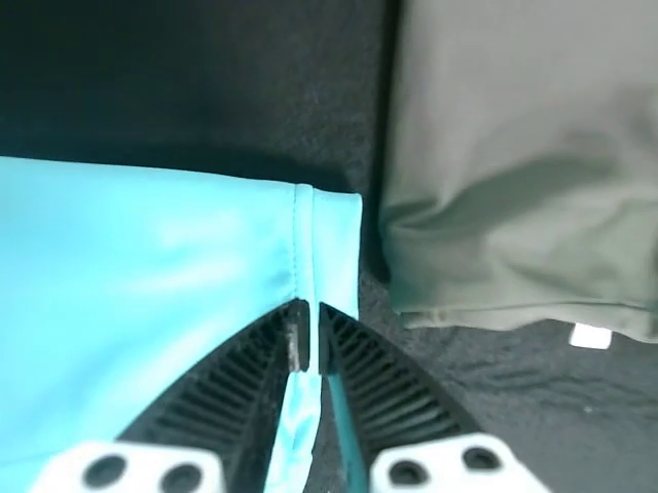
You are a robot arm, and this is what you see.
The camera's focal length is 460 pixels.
From the viewpoint of this photo, the teal shirt at (154, 266) is 7 inches away.
Looking through the camera, the grey shirt at (523, 176) is about 7 inches away.
The estimated depth of pixel (216, 43) from the camera is 7 inches.
The camera's distance to pixel (613, 201) comes out to 7 inches.
Pixel (165, 254) sits 7 inches from the camera.
Between the grey shirt at (523, 176) and pixel (165, 254), the distance is 5 inches.
The camera sees pixel (243, 159) at a depth of 7 inches.
